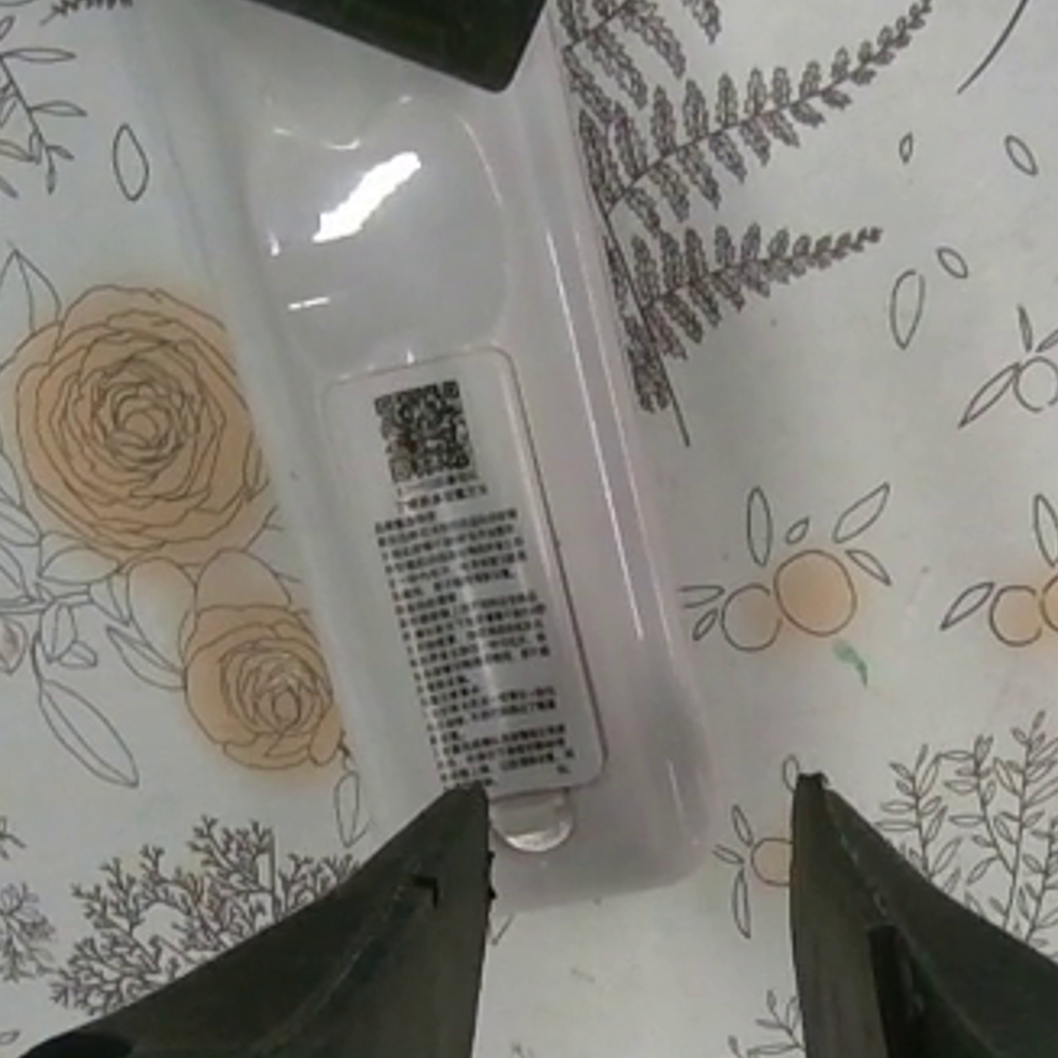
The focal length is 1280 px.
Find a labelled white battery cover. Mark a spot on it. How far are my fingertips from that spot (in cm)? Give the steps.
Where the fingertips would meet: at (639, 818), depth ≈ 14.9 cm
Labelled white battery cover: at (396, 228), depth ≈ 14.9 cm
Ahead = object depth − fingertip depth = 14.9 − 14.9 = 0.0 cm
Right of the fingertips ≈ -2.9 cm
Down from the fingertips ≈ -6.9 cm
Distance = √(ahead² + right² + down²) = √(0.0² + (-2.9)² + (-6.9)²) = 7.5 cm
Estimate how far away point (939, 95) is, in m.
0.161
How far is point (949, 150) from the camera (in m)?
0.163
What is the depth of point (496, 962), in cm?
20.4
